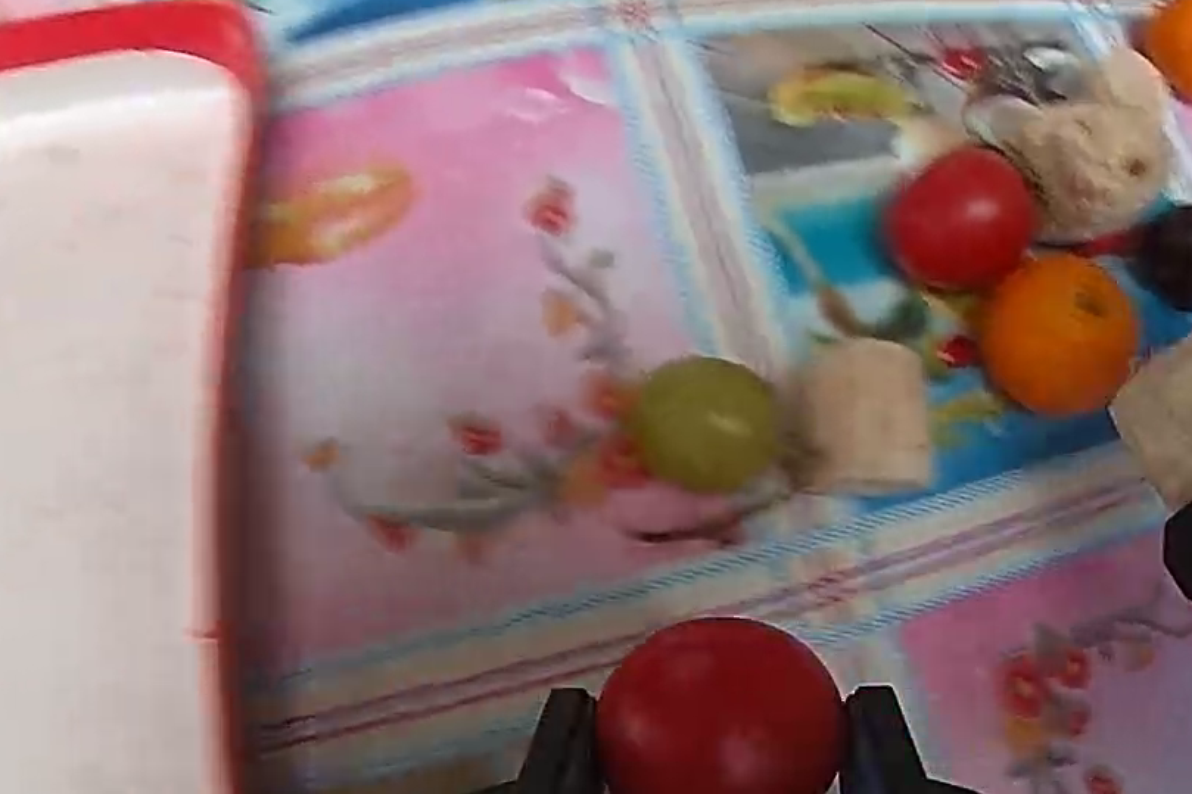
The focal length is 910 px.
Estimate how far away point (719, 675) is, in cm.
11.1
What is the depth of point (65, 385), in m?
0.153
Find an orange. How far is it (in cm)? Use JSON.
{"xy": [1061, 326], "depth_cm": 17.5}
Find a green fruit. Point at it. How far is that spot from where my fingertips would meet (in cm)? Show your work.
Where the fingertips would meet: pixel (716, 715), depth ≈ 13.1 cm
Green fruit: pixel (702, 413), depth ≈ 16.2 cm
Ahead = object depth - fingertip depth = 16.2 - 13.1 = 3.1 cm
Right of the fingertips ≈ -0.3 cm
Down from the fingertips ≈ -4.6 cm
Straight-line distance = √(ahead² + right² + down²) = √(3.1² + (-0.3)² + (-4.6)²) = 5.6 cm
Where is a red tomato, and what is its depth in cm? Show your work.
Pixel: (718, 719)
Opposite edges: (597, 738), (843, 738)
Size in the image = 843 - 597 = 246 px
True size ≈ 3.1 cm
Depth = focal length × true size / size in the image = 910 × 3.1 / 246 = 11.5 cm
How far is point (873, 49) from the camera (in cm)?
22.0
